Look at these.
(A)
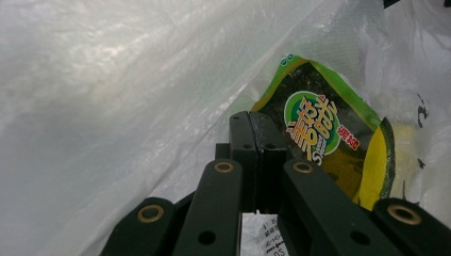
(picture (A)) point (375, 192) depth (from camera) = 0.171 meters
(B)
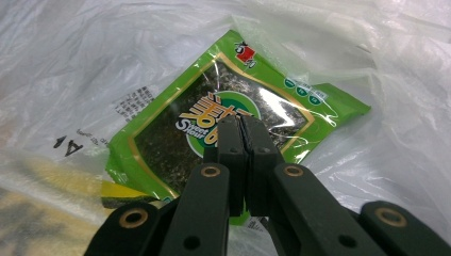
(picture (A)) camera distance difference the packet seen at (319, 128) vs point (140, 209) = 0.118 meters
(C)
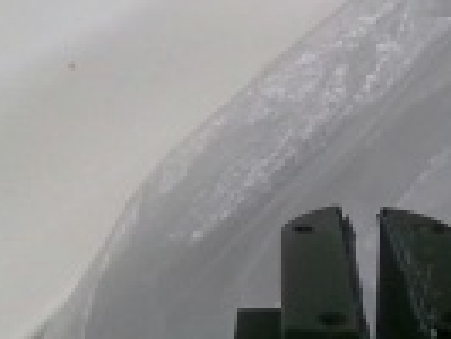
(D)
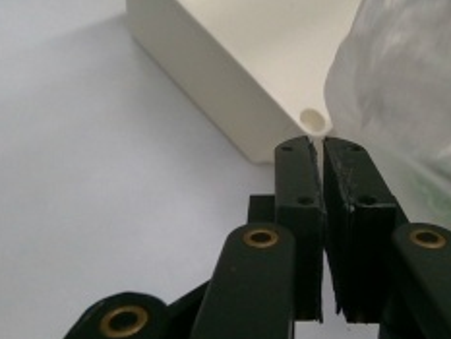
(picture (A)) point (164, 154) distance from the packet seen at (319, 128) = 0.117 meters
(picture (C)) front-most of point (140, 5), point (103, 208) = point (103, 208)
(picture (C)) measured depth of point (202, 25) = 0.202 meters
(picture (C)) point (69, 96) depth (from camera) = 0.180 meters
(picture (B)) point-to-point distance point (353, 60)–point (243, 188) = 0.143 meters
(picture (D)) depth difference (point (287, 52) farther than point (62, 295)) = 0.122 meters
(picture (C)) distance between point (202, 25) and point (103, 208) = 0.061 meters
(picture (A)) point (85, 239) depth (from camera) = 0.119 meters
